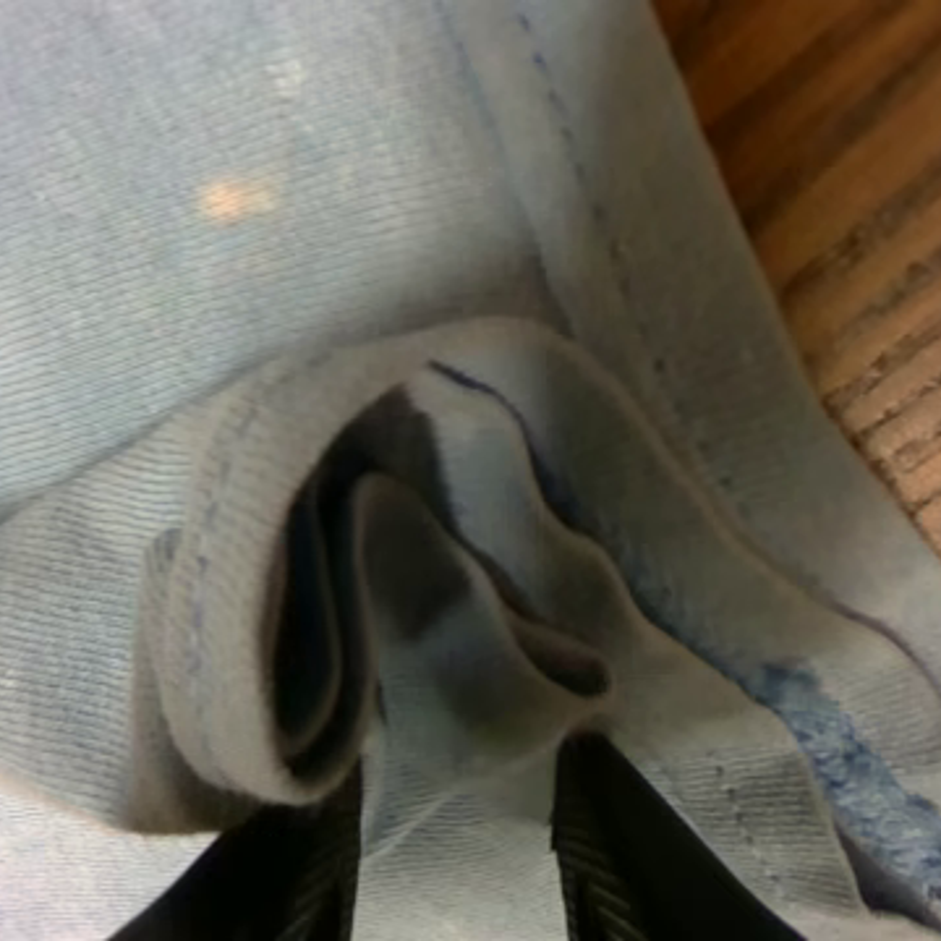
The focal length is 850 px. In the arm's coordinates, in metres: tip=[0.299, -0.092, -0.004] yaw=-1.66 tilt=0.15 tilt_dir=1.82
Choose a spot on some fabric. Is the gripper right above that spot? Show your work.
Fabric: pixel (239, 448)
Spot straight below the gripper: (453, 778)
Offset right in the image ~ -0.019 m
Offset up in the image ~ 0.040 m
Image right, in the arm's axes = (cos(yaw), sin(yaw)) = (cos(-1.66), sin(-1.66)) = (-0.089, -0.996)
Image up, in the arm's axes = (-sin(yaw), cos(yaw)) = (0.996, -0.089)
Move = offset right * image right + offset up * image up = -0.019 * (-0.089, -0.996) + 0.040 * (0.996, -0.089) = (0.042, 0.015) m
Goal = tip + move = (0.299, -0.092) + (0.042, 0.015) = (0.341, -0.077) m
Distance to move = sqrt(0.042**2 + 0.015**2) = 0.045 m
Lined up (within 0.02 m)? 0.045 >= 0.02, so no
